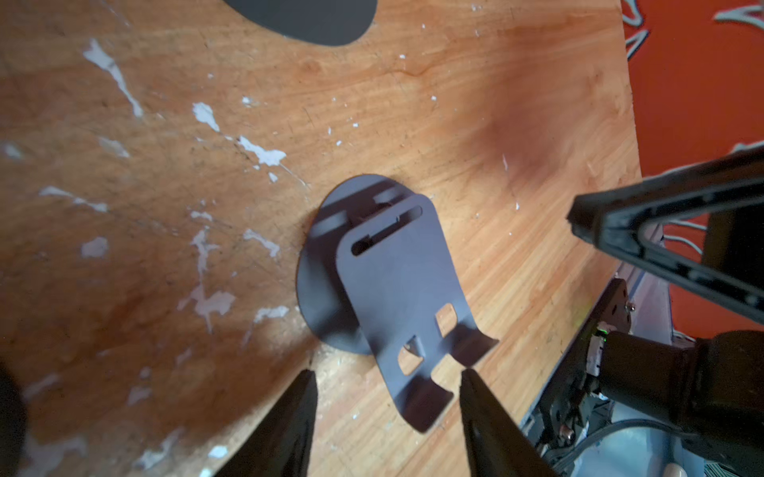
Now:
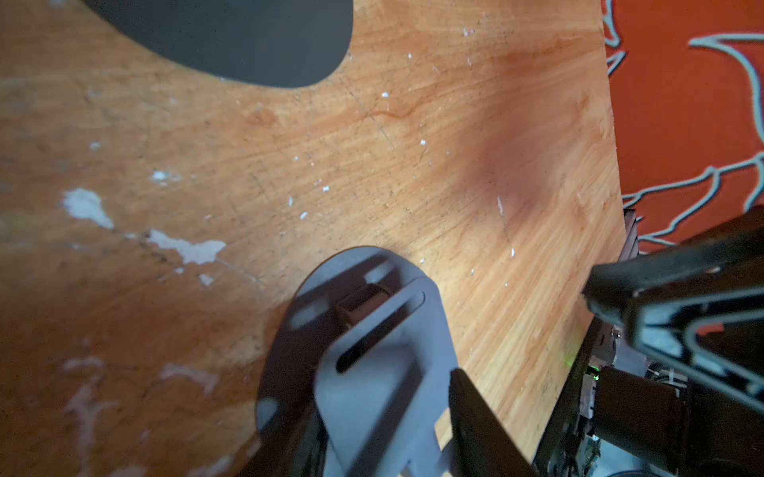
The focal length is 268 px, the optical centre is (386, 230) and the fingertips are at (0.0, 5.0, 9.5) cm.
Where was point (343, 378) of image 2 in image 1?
[357, 259]
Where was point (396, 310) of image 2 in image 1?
[398, 218]
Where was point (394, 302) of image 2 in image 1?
[395, 210]
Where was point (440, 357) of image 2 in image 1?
[436, 258]
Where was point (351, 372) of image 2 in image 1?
[363, 256]
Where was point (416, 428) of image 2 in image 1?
[419, 310]
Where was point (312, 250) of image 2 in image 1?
[344, 170]
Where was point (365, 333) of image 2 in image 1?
[373, 231]
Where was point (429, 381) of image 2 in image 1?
[427, 276]
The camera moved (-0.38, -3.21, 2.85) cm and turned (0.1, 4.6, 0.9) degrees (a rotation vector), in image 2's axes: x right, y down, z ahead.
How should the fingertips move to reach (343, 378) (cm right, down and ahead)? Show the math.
In image 1: (357, 259)
Lens distortion: small
With the camera's turn undone = (357, 259) rotated by (-0.1, -4.6, -0.9) degrees = (335, 260)
Disparity in y = 260 - 378 = -118 px
Pixels from centre = 260 - 230 = 30 px
Depth = (focal length · move down - pixels from centre · move ahead) / disparity = (268 · (-3.21) - 30 · 2.85) / (-118) = (-860.28 - 85.5) / (-118) = -945.78 / (-118) = 8.0 cm
Right of the camera ≈ -1.3 cm
Down from the camera ≈ 4.1 cm
Offset = (right, down, depth) - fingertips = (-1.3, 4.1, 8.0) - (0.0, 5.0, 9.5) = (-1.3, -0.9, -1.5) cm
Between the fingers? maybe
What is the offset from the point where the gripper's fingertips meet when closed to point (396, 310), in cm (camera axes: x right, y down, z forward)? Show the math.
In image 1: (398, 218)
Lens distortion: small
With the camera's turn undone = (398, 218) rotated by (-0.1, -4.6, -0.9) degrees = (376, 218)
Disparity in y = 218 - 310 = -92 px
Pixels from centre = 218 - 230 = -12 px
Depth = (focal length · move down - pixels from centre · move ahead) / disparity = (268 · (-3.21) - (-12) · 2.85) / (-92) = (-860.28 - (-34.2)) / (-92) = -826.08 / (-92) = 9.0 cm
Right of the camera ≈ 0.4 cm
Down from the camera ≈ 2.5 cm
Offset = (right, down, depth) - fingertips = (0.4, 2.5, 9.0) - (0.0, 5.0, 9.5) = (0.4, -2.5, -0.5) cm
Between the fingers? no
